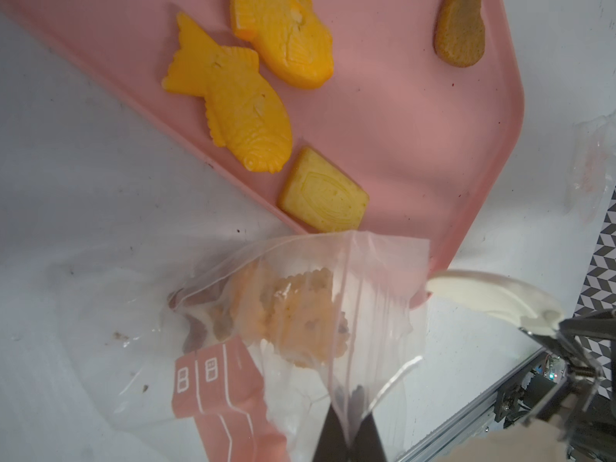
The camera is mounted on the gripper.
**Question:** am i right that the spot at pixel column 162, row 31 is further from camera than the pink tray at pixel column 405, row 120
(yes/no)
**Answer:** No

